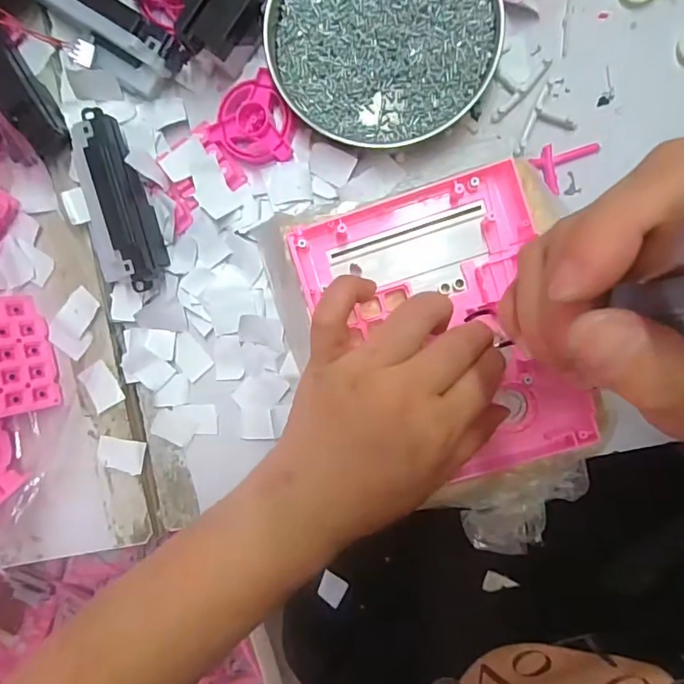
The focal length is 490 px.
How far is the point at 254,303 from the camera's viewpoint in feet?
1.05

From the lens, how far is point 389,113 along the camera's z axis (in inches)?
12.09

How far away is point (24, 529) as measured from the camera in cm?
32.6

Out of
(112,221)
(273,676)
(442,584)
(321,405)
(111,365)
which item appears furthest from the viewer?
(273,676)

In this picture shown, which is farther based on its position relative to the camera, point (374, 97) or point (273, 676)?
point (273, 676)

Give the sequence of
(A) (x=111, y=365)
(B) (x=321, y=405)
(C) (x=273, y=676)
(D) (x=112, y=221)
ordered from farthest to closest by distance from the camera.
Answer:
(C) (x=273, y=676) > (A) (x=111, y=365) > (D) (x=112, y=221) > (B) (x=321, y=405)

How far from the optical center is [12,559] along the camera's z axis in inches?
13.08

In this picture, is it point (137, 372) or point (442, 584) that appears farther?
point (442, 584)

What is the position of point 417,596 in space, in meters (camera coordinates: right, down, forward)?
(0.059, 0.199, 0.385)

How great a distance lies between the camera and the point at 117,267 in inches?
11.58

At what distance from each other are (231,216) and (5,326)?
0.15 meters

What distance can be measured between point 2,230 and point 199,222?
0.420ft

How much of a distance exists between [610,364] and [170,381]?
0.27 m

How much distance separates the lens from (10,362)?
0.985 ft

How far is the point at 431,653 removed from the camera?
0.37 metres

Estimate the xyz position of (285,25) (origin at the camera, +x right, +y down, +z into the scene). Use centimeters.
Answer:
(-3.5, -19.6, 30.2)

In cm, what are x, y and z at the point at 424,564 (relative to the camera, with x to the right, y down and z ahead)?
(6.5, 17.7, 39.4)

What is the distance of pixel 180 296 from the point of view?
32.0cm

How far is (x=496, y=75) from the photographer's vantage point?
302 millimetres

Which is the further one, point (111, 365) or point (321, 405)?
point (111, 365)

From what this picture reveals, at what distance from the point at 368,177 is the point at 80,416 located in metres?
0.24

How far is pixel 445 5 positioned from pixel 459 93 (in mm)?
51
